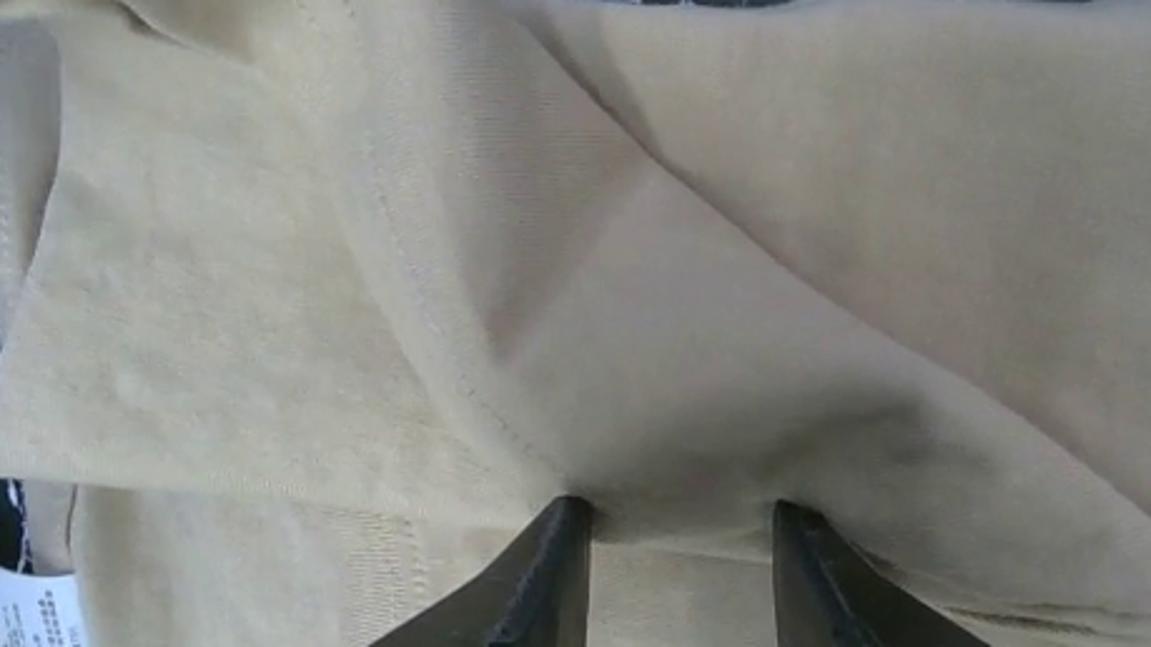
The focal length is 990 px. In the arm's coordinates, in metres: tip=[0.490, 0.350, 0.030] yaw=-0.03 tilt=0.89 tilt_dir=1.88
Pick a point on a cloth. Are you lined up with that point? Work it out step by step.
Cloth: pixel (382, 254)
Where the gripper would land if lowered straight down: (686, 521)
Error right in the picture ≈ -0.043 m
Error up in the picture ≈ 0.043 m
Picture right, in the arm's axes = (cos(yaw), sin(yaw)) = (cos(-0.03), sin(-0.03)) = (1.000, -0.030)
Picture up, in the arm's axes = (-sin(yaw), cos(yaw)) = (0.030, 1.000)
Move = error right * picture right + error up * picture up = -0.043 * (1.000, -0.030) + 0.043 * (0.030, 1.000) = (-0.042, 0.044) m
New position = tip + move = (0.490, 0.350) + (-0.042, 0.044) = (0.448, 0.394) m
Length of the move = sqrt((-0.042)^2 + 0.044^2) = 0.061 m
Lined up (within 0.02 m)? 0.061 >= 0.02, so no
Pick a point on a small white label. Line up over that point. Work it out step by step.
Small white label: pixel (36, 613)
Where the gripper would land if lowered straight down: (686, 521)
Error right in the picture ≈ -0.153 m
Error up in the picture ≈ -0.029 m
Picture right, in the arm's axes = (cos(yaw), sin(yaw)) = (cos(-0.03), sin(-0.03)) = (1.000, -0.030)
Picture up, in the arm's axes = (-sin(yaw), cos(yaw)) = (0.030, 1.000)
Move = error right * picture right + error up * picture up = -0.153 * (1.000, -0.030) + (-0.029) * (0.030, 1.000) = (-0.154, -0.024) m
New position = tip + move = (0.490, 0.350) + (-0.154, -0.024) = (0.336, 0.326) m
Length of the move = sqrt((-0.154)^2 + (-0.024)^2) = 0.156 m
Lined up to begin with (within 0.02 m)? 0.156 >= 0.02, so no
